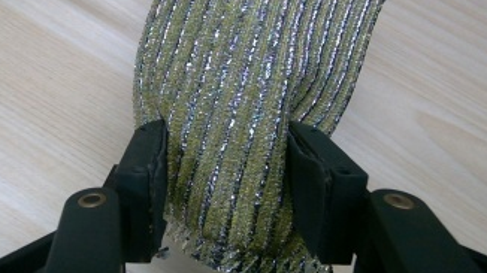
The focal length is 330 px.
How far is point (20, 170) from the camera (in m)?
0.155
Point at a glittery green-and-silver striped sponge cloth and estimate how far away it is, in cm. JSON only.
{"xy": [262, 18], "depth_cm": 9.6}
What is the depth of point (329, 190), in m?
0.070
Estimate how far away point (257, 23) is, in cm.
9.6
